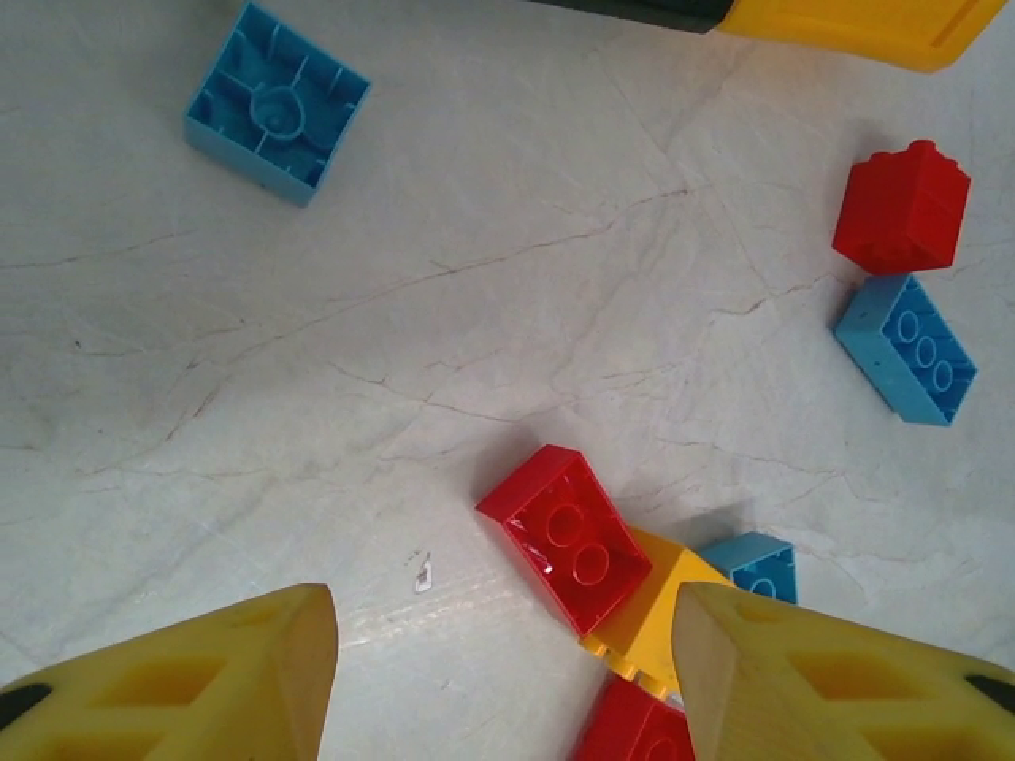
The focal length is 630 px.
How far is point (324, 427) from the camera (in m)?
0.17
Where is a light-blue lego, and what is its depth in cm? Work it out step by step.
Pixel: (755, 562)
Opposite edges: (710, 547), (796, 575)
Apparent span = √((796 - 710)² + (575 - 547)²) = 90 px
Actual span ≈ 3.2 cm
Distance from the camera = focal length × actual span / apparent span = 630 × 3.2 / 90 = 22.4 cm
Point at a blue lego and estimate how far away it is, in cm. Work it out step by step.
Pixel: (273, 110)
Opposite edges: (239, 172), (311, 43)
Apparent span = √((311 - 239)² + (172 - 43)²) = 148 px
Actual span ≈ 3.5 cm
Distance from the camera = focal length × actual span / apparent span = 630 × 3.5 / 148 = 14.9 cm
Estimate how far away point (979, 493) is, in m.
0.32
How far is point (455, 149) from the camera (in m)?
0.19
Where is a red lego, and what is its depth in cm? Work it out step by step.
Pixel: (904, 205)
Opposite edges: (888, 272), (918, 140)
Apparent span = √((918 - 888)² + (272 - 140)²) = 135 px
Actual span ≈ 5.2 cm
Distance from the camera = focal length × actual span / apparent span = 630 × 5.2 / 135 = 24.3 cm
